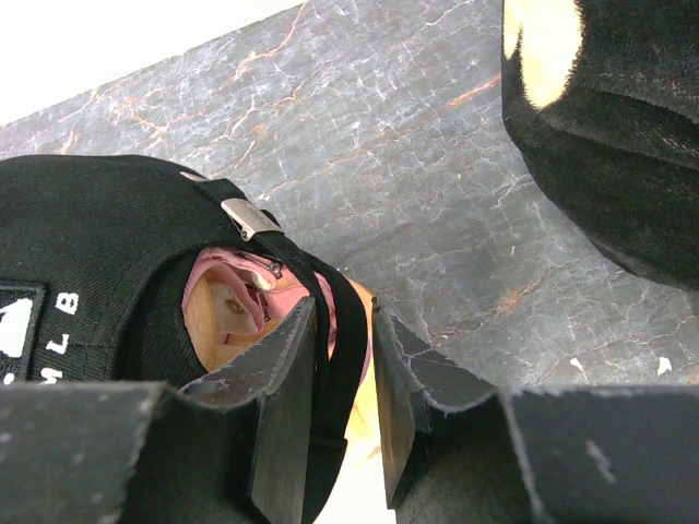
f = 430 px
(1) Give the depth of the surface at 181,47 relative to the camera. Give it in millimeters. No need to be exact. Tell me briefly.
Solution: 490 mm or so.
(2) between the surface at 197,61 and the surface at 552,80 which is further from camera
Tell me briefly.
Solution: It would be the surface at 197,61.
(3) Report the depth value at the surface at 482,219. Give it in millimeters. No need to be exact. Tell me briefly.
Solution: Close to 317 mm.
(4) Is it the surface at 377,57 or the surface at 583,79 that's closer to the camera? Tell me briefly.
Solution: Looks like the surface at 583,79.
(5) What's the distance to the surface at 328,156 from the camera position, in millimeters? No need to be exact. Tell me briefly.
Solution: The camera is 382 mm from the surface at 328,156.
